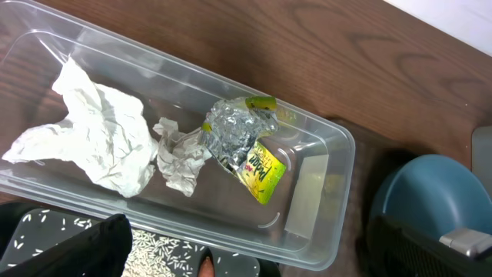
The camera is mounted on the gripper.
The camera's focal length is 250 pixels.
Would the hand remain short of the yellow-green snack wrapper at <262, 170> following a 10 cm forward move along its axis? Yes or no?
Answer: Yes
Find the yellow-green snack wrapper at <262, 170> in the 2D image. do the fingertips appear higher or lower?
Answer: Lower
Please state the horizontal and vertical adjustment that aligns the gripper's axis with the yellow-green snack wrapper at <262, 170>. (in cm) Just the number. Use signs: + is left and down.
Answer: [-1.8, 9.3]
